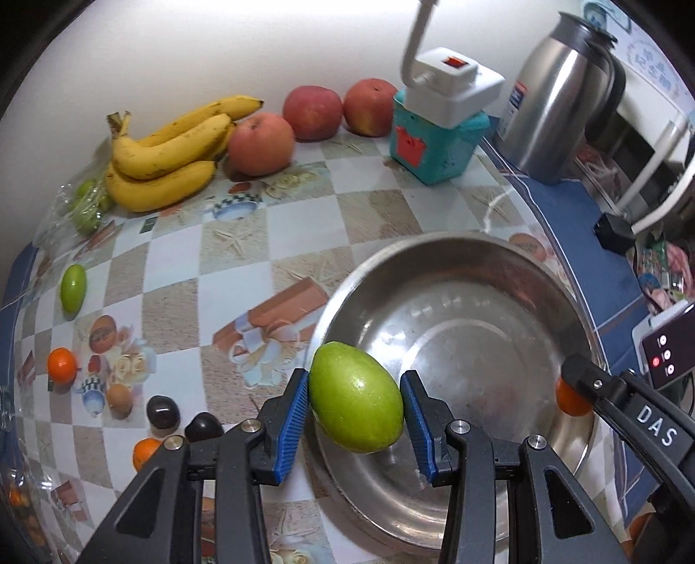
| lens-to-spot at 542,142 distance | 23.7 cm. |
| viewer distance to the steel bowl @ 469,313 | 19.9 cm. |
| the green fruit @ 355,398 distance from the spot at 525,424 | 16.4 cm. |
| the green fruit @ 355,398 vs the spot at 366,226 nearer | The green fruit @ 355,398. |
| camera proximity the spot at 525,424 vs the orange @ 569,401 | The orange @ 569,401. |
